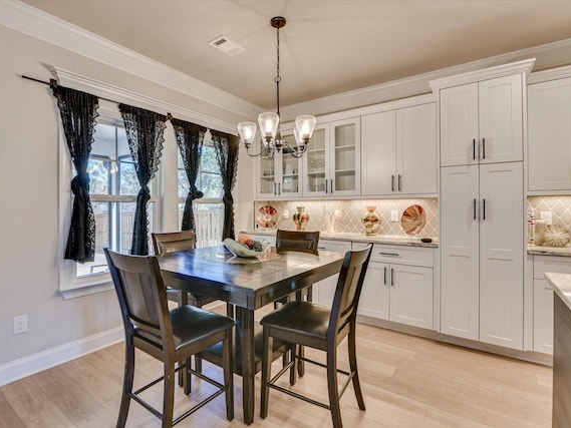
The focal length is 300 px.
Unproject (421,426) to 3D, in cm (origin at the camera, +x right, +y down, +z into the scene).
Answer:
(81, 127, 184)

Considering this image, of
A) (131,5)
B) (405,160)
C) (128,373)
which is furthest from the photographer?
(405,160)

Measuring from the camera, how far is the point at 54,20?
239cm

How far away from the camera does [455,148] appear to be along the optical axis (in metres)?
2.89

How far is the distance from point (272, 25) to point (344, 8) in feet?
1.90

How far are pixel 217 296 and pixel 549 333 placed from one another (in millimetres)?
2718

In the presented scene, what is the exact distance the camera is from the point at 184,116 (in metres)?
3.50

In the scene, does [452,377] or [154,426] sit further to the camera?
[452,377]

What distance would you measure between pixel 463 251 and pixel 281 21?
2545 millimetres

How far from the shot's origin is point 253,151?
468cm

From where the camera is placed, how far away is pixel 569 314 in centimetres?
123

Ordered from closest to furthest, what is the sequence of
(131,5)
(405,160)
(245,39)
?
(131,5)
(245,39)
(405,160)

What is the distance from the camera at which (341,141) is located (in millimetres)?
3825

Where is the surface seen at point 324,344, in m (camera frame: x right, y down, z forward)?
(0.21, 0.72, 1.69)

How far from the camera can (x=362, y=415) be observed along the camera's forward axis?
6.32 feet

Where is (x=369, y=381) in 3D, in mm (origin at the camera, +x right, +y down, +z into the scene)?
(632, 1260, 2308)

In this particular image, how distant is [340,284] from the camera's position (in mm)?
1621

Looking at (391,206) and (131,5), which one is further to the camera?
(391,206)

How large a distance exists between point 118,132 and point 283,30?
6.09 feet

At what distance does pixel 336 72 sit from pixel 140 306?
10.0 ft

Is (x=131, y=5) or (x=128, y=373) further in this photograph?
(x=131, y=5)

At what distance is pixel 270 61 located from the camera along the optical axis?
3.14m

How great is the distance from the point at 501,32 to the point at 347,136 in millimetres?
1672
